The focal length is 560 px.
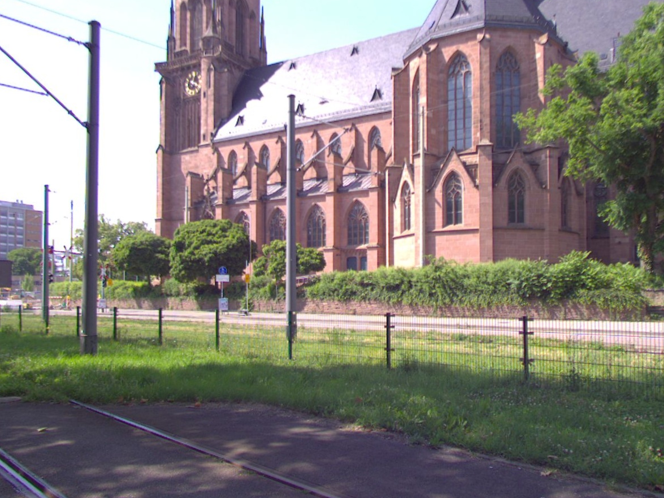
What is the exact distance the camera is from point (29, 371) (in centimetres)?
1056

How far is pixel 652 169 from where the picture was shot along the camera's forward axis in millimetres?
31233

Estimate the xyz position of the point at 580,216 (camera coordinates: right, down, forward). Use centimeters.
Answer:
(1911, -240, 4285)

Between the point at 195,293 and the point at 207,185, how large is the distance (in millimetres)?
19355

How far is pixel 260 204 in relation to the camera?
6368cm

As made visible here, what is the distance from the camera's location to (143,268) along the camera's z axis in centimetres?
5607

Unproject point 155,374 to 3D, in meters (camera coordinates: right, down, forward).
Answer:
(-2.92, 2.03, 9.37)

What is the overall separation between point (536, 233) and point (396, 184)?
1207 cm

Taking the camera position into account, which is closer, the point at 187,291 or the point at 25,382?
the point at 25,382

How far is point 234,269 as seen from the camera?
159ft

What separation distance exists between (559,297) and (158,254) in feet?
136

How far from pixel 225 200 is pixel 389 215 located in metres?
26.4

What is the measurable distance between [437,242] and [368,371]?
107 feet

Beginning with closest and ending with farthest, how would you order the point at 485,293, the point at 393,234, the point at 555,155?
the point at 485,293
the point at 555,155
the point at 393,234

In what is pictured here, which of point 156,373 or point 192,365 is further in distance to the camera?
point 192,365

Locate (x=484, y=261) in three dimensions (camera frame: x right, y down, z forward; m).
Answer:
(10.64, 0.84, 39.15)

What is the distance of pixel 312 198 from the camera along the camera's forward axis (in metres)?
60.2

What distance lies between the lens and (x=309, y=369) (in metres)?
10.2

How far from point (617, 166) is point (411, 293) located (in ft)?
44.7

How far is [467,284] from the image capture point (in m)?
33.1

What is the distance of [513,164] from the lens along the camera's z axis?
4017 centimetres

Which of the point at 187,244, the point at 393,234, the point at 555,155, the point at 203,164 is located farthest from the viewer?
the point at 203,164
